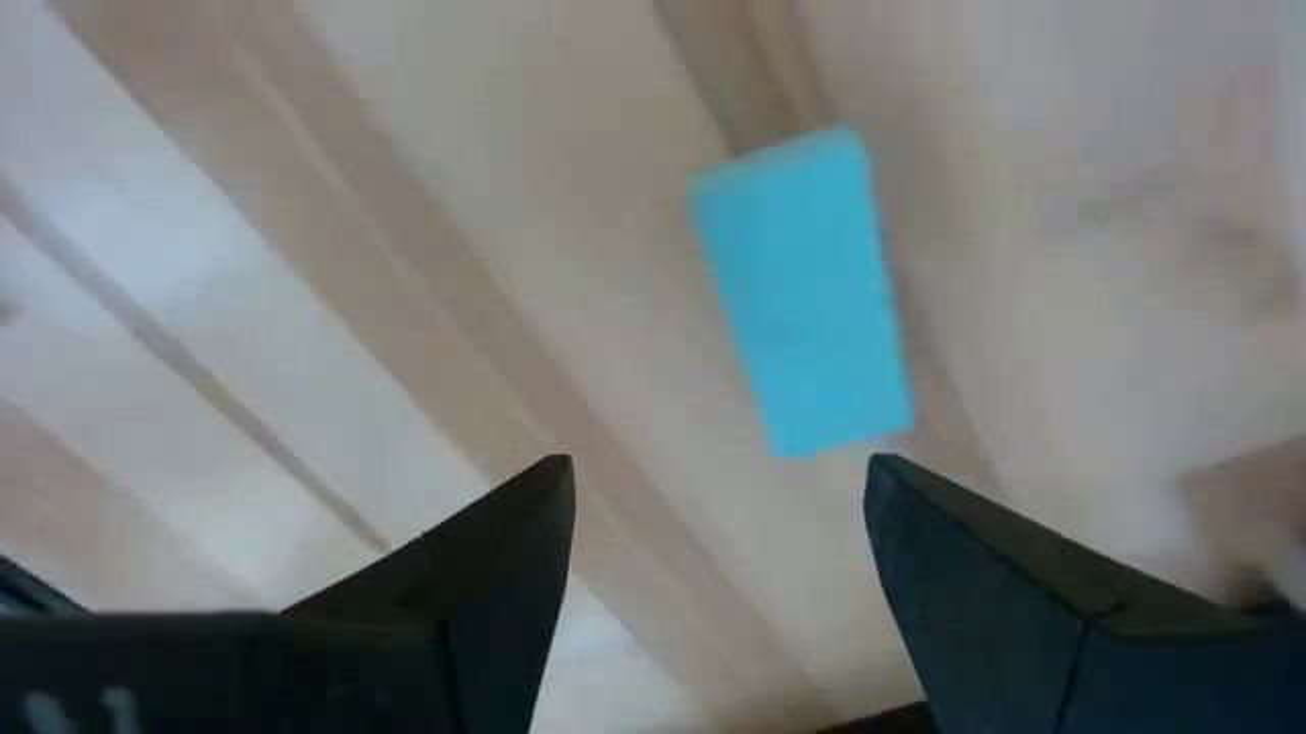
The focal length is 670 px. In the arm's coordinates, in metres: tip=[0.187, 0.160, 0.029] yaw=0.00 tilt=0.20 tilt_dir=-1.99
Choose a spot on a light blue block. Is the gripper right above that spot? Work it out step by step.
Light blue block: at (802, 319)
Spot straight below the gripper: (725, 355)
Error right in the image ≈ 0.012 m
Error up in the image ≈ 0.019 m
Image right, in the arm's axes = (cos(yaw), sin(yaw)) = (cos(0.00), sin(0.00)) = (1.000, 0.000)
Image up, in the arm's axes = (-sin(yaw), cos(yaw)) = (0.000, 1.000)
Move = error right × image right + error up × image up = 0.012 × (1.000, 0.000) + 0.019 × (0.000, 1.000) = (0.012, 0.019) m
Goal = tip + move = (0.187, 0.160) + (0.012, 0.019) = (0.199, 0.179) m
Distance to move = √(0.012² + 0.019²) = 0.022 m
Lined up (within 0.02 m)? 0.022 ≥ 0.02, so no
